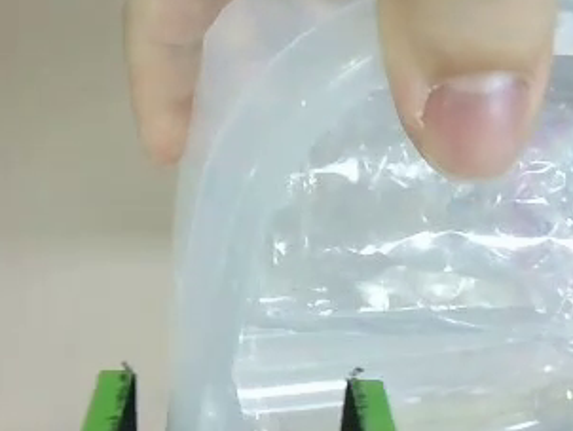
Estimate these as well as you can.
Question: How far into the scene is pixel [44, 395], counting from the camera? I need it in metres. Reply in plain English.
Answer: Pixel [44, 395] lies at roughly 0.46 m from the camera.

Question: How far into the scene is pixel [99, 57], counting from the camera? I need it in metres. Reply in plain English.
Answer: Pixel [99, 57] lies at roughly 0.37 m from the camera.

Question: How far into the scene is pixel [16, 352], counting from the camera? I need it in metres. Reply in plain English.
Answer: Pixel [16, 352] lies at roughly 0.43 m from the camera.

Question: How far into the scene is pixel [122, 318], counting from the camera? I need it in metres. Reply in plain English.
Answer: Pixel [122, 318] lies at roughly 0.45 m from the camera.

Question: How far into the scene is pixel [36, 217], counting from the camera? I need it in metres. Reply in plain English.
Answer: Pixel [36, 217] lies at roughly 0.40 m from the camera.

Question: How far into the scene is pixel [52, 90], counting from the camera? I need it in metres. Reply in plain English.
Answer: Pixel [52, 90] lies at roughly 0.37 m from the camera.

